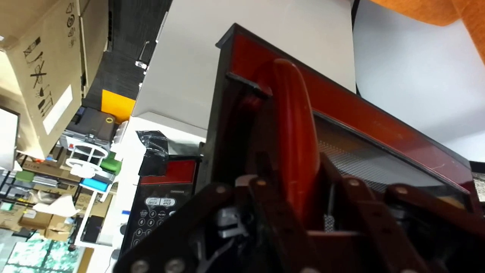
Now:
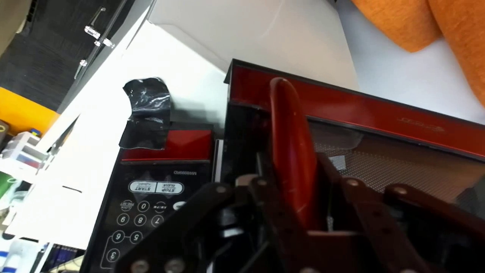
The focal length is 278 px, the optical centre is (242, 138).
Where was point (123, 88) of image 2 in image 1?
[138, 139]
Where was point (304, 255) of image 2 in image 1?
on the gripper
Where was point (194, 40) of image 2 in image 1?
[165, 114]
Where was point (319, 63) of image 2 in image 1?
hidden
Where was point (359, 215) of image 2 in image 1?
on the gripper
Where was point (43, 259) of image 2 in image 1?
hidden
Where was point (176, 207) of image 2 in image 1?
[170, 215]
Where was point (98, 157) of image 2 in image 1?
hidden
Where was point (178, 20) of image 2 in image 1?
[153, 104]
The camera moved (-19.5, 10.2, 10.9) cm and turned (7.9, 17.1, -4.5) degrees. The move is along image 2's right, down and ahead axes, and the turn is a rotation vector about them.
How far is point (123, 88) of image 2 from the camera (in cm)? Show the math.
In image 1: (138, 139)
Lens distortion: small
Without the rotation = (138, 139) rotated by (-7.9, -17.1, 4.5) degrees = (25, 168)
Disparity in x = 25 − 123 = -98 px
Pixels from centre = 25 − 242 = -217 px
Depth = (focal length × move right − pixels from centre × move ahead) / disparity = (278 × (-19.5) − (-217) × 10.9) / (-98) = (-5421 − (-2365.3)) / (-98) = -3055.7 / (-98) = 31.2 cm
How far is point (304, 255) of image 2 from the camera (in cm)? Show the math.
In image 1: it moves with the camera, so can't triangulate
Estimated depth ≈ 7.4 cm
